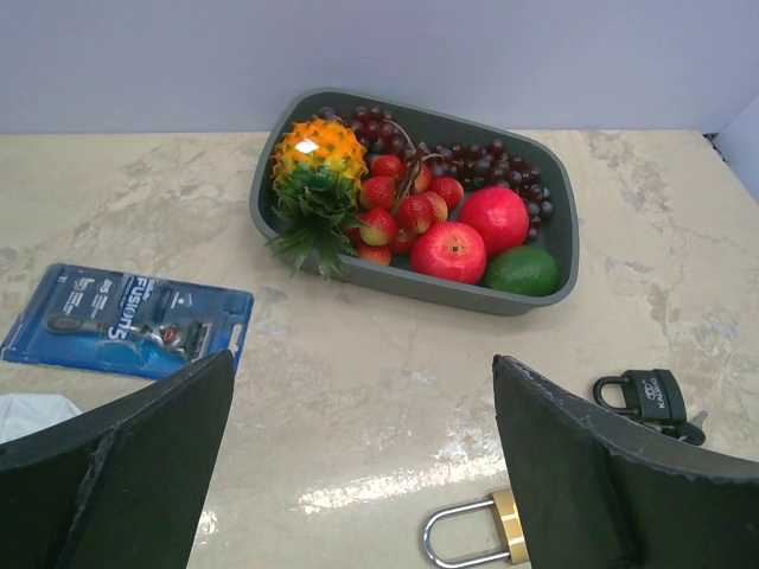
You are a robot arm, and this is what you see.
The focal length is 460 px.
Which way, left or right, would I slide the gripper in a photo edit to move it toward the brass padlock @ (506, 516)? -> right
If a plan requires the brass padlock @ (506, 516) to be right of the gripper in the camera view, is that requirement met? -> yes
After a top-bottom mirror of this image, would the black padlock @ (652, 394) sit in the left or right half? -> right
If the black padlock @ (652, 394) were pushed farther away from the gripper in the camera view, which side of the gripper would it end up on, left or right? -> right
